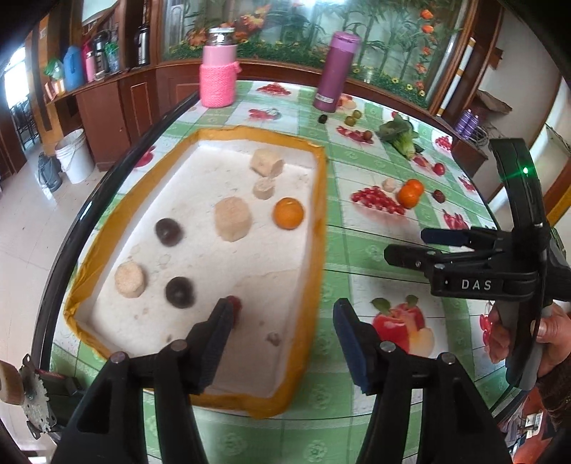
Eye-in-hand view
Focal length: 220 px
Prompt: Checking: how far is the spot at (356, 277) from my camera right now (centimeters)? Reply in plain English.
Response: Close to 21.3 cm.

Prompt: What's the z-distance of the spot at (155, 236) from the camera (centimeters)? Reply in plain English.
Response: Maybe 19.7 cm.

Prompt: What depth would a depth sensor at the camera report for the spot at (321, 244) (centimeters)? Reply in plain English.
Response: 16.9 cm from the camera.

